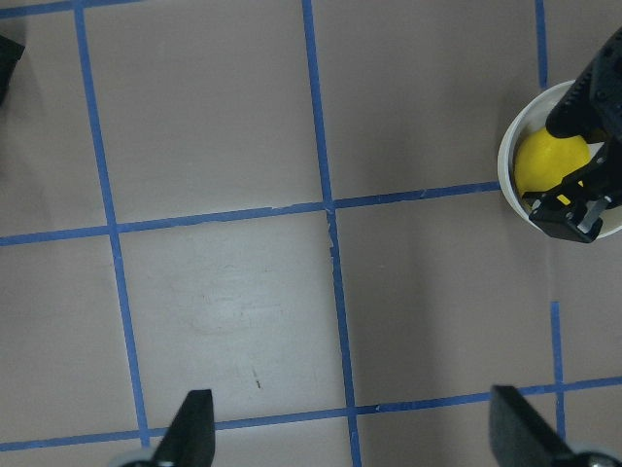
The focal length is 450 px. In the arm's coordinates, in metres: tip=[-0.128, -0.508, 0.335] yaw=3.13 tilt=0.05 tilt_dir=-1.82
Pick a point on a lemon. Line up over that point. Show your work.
Lemon: pixel (545, 158)
Where the gripper would land: (323, 268)
Gap right in the image ≈ 0.217 m
Gap up in the image ≈ 0.111 m
Image right, in the arm's axes = (cos(yaw), sin(yaw)) = (cos(3.13), sin(3.13)) = (-1.000, 0.012)
Image up, in the arm's axes = (-sin(yaw), cos(yaw)) = (-0.012, -1.000)
Move = gap right × image right + gap up × image up = 0.217 × (-1.000, 0.012) + 0.111 × (-0.012, -1.000) = (-0.218, -0.108) m
Goal = tip + move = (-0.128, -0.508) + (-0.218, -0.108) = (-0.346, -0.616) m
Length of the move = √((-0.218)² + (-0.108)²) = 0.243 m
Lined up before moving (within 0.02 m)? 0.243 ≥ 0.02, so no
